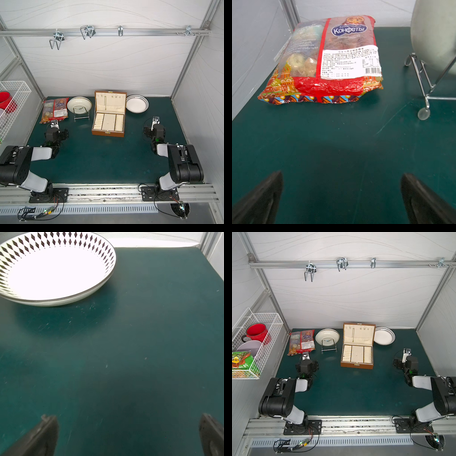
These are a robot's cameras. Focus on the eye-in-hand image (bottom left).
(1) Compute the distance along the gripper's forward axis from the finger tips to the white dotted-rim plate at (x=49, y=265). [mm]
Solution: 278 millimetres.
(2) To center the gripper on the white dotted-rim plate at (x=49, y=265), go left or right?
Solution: Left.
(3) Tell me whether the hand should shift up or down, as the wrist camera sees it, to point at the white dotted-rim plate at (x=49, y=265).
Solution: Up.
